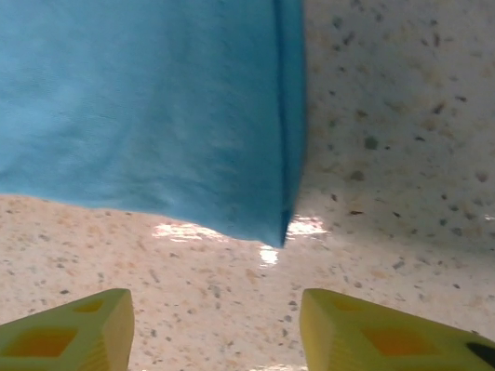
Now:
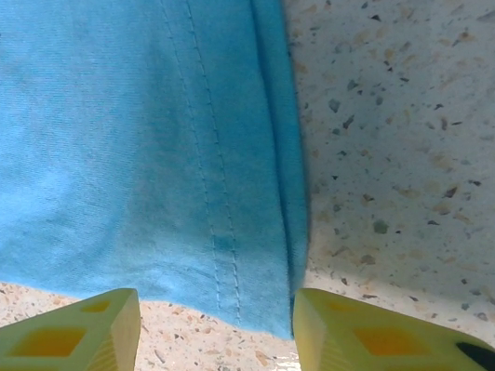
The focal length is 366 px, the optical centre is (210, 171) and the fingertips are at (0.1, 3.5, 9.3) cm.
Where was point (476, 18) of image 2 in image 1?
out of view
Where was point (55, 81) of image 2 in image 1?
out of view
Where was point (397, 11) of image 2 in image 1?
out of view
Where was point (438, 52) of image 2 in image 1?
out of view
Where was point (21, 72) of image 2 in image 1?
out of view
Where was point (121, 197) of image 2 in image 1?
[133, 107]
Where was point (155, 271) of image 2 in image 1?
[158, 184]
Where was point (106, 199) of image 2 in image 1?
[117, 110]
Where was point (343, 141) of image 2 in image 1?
[343, 57]
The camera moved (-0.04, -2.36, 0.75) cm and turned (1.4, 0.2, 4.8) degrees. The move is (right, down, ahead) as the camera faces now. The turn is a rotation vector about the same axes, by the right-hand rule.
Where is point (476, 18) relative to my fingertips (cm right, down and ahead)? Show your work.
In image 1: out of view, so can't triangulate
Depth by eye ≈ 7.3 cm
Right of the camera = (x − centre x) × depth ÷ focal length = (476 − 210) × 7.3 ÷ 366 = 5.3 cm
Down from the camera = (y − centre y) × depth ÷ focal length = (18 − 171) × 7.3 ÷ 366 = -3.1 cm
Offset = (right, down, depth) − fingertips = (5.3, -3.1, 7.3) − (0.1, 3.5, 9.3) = (5.2, -6.6, -2.0) cm
Between the fingers? no
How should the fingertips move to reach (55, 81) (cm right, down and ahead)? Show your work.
In image 1: out of view, so can't triangulate
Depth by eye ≈ 11.4 cm
Right of the camera = (x − centre x) × depth ÷ focal length = (55 − 210) × 11.4 ÷ 366 = -4.8 cm
Down from the camera = (y − centre y) × depth ÷ focal length = (81 − 171) × 11.4 ÷ 366 = -2.8 cm
Offset = (right, down, depth) − fingertips = (-4.8, -2.8, 11.4) − (0.1, 3.5, 9.3) = (-4.9, -6.3, 2.1) cm
Between the fingers? no
